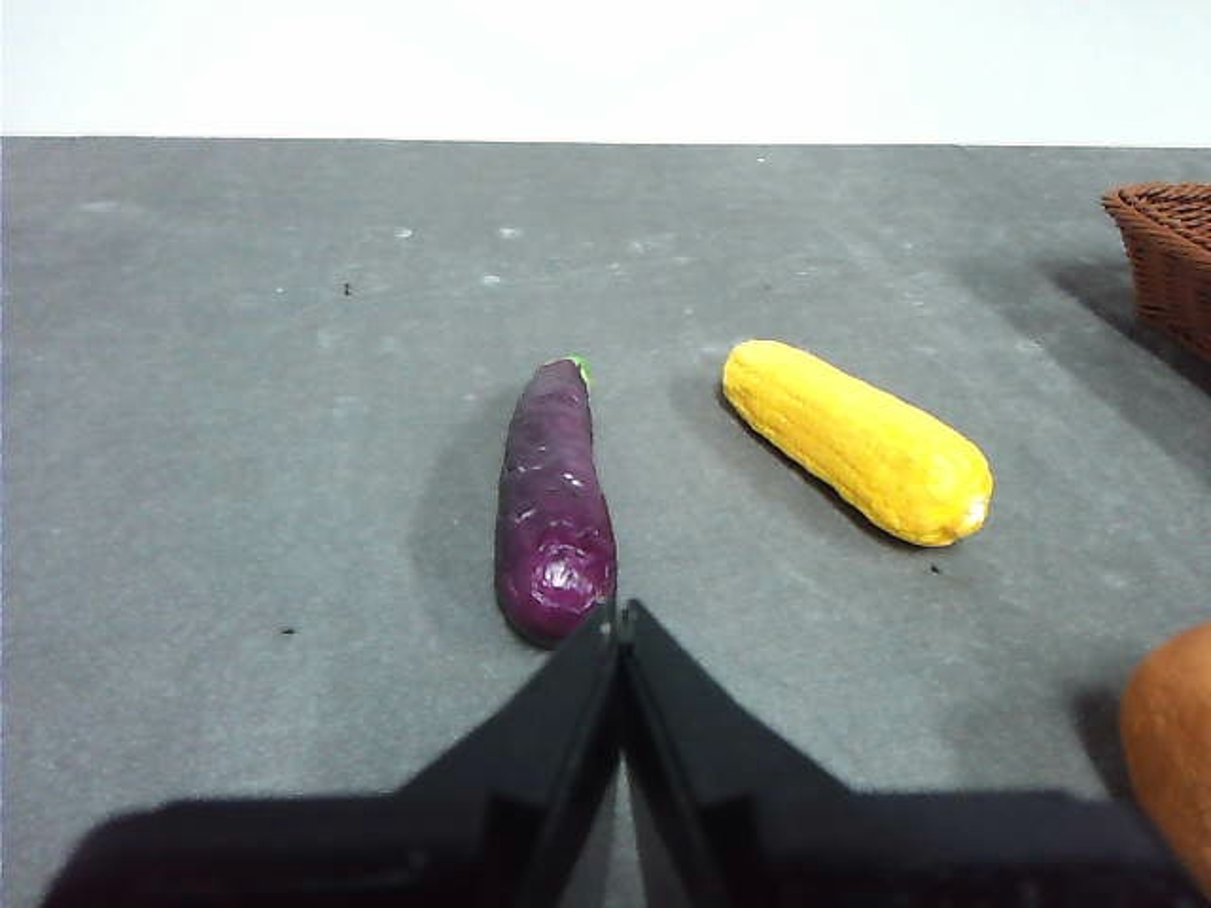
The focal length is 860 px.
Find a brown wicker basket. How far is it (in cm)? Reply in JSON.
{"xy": [1162, 218], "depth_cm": 47.0}
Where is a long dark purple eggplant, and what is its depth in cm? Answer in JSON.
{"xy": [557, 557], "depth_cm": 24.7}
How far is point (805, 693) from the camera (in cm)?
25.5
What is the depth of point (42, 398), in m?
0.355
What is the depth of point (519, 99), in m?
0.685
